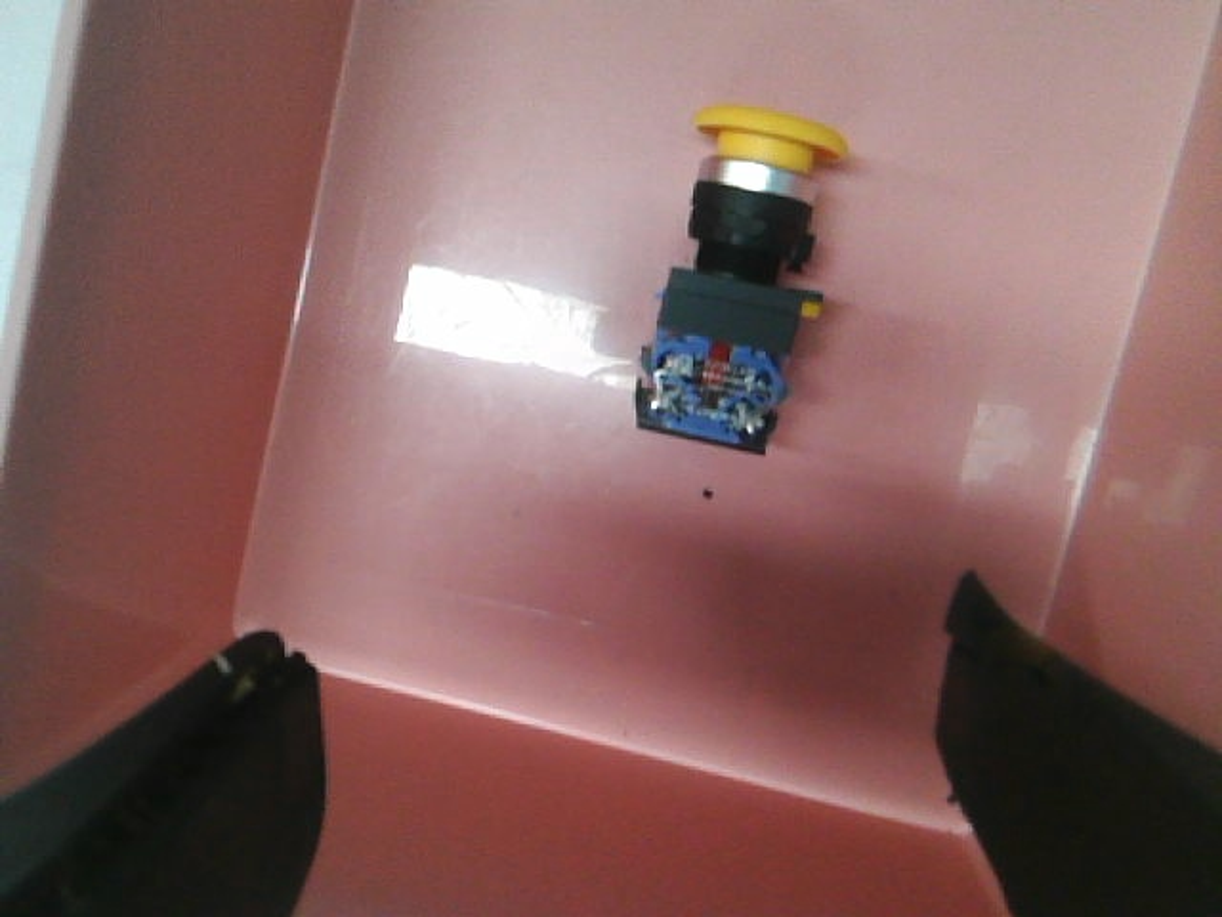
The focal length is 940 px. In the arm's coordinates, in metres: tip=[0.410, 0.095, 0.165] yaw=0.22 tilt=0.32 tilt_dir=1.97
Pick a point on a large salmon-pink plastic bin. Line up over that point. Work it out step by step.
Large salmon-pink plastic bin: pixel (631, 660)
Spot straight below the gripper: (654, 528)
Offset right in the picture: about -0.007 m
Offset up in the picture: about -0.036 m
Picture right, in the arm's axes = (cos(yaw), sin(yaw)) = (cos(0.22), sin(0.22)) = (0.976, 0.218)
Picture up, in the arm's axes = (-sin(yaw), cos(yaw)) = (-0.218, 0.976)
Move = offset right * picture right + offset up * picture up = -0.007 * (0.976, 0.218) + (-0.036) * (-0.218, 0.976) = (0.001, -0.037) m
Goal = tip + move = (0.410, 0.095) + (0.001, -0.037) = (0.411, 0.058) m
Distance to move = sqrt(0.001^2 + (-0.037)^2) = 0.037 m
Lined up before moving (within 0.02 m)? 0.037 >= 0.02, so no
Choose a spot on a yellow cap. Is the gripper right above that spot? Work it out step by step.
Yellow cap: pixel (760, 134)
Spot straight below the gripper: (654, 528)
Offset right in the picture: about 0.027 m
Offset up in the picture: about 0.094 m
Picture right, in the arm's axes = (cos(yaw), sin(yaw)) = (cos(0.22), sin(0.22)) = (0.976, 0.218)
Picture up, in the arm's axes = (-sin(yaw), cos(yaw)) = (-0.218, 0.976)
Move = offset right * picture right + offset up * picture up = 0.027 * (0.976, 0.218) + 0.094 * (-0.218, 0.976) = (0.006, 0.098) m
Goal = tip + move = (0.410, 0.095) + (0.006, 0.098) = (0.416, 0.193) m
Distance to move = sqrt(0.006^2 + 0.098^2) = 0.098 m
Lined up (within 0.02 m)? 0.098 >= 0.02, so no
